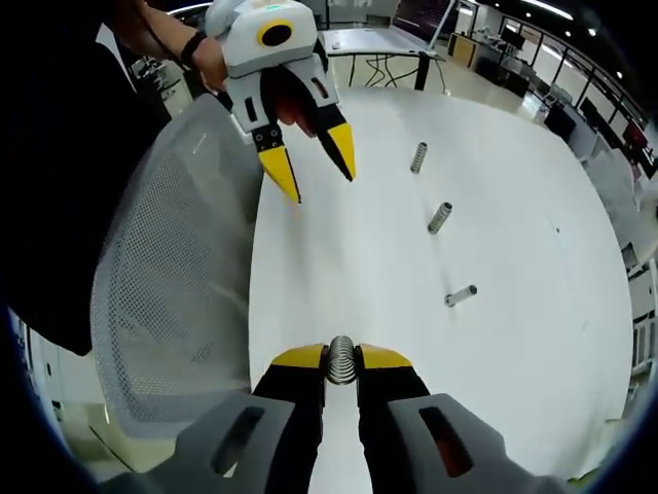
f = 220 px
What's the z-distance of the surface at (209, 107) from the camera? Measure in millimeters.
241

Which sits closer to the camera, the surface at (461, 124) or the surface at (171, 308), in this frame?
surface at (171, 308)

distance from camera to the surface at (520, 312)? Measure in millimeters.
230

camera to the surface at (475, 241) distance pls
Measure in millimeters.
279

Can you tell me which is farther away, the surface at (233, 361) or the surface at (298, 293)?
surface at (233, 361)

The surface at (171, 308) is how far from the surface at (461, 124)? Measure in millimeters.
678

